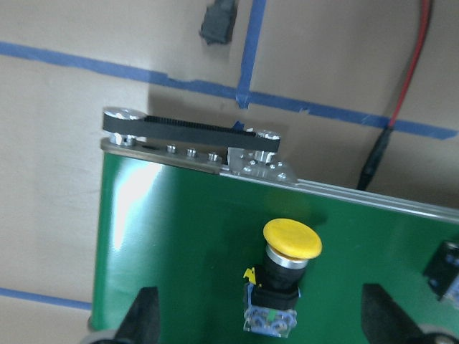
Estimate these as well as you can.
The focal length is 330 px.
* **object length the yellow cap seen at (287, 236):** 0.04 meters
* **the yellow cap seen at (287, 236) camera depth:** 0.22 meters
